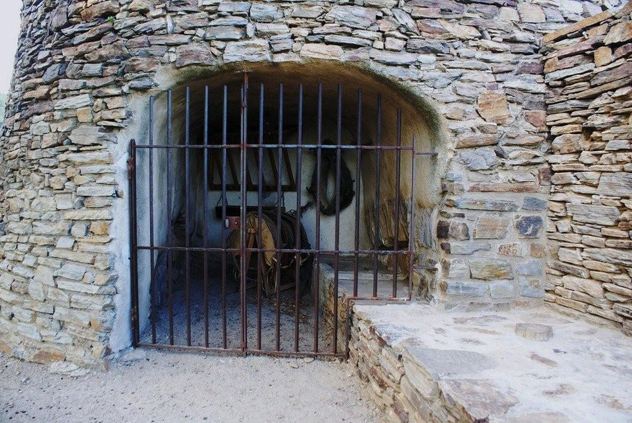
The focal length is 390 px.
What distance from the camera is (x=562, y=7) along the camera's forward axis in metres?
2.80

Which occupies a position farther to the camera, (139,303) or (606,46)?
(139,303)

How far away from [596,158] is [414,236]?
133 cm

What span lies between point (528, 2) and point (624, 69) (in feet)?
2.76

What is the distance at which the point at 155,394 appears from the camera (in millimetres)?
2559

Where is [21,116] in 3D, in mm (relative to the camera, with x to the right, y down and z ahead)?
(-2420, -783, 3234)

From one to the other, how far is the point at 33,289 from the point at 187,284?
119cm

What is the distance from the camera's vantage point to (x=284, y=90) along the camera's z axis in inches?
143

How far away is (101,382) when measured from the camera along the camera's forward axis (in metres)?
2.68

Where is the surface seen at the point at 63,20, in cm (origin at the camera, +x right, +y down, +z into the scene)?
(-193, -146, 301)

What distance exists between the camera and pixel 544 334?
2211mm

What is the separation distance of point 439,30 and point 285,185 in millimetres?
3004

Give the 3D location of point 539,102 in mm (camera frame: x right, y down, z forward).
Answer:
(1560, -762, 2754)

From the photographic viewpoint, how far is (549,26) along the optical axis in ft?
9.12

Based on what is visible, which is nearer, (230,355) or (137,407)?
(137,407)

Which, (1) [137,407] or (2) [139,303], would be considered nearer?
(1) [137,407]

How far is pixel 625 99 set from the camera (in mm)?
2342

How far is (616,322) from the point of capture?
7.78 feet

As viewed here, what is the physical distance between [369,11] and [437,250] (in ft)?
5.73

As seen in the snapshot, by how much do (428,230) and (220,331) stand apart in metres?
2.01

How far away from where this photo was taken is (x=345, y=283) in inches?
138
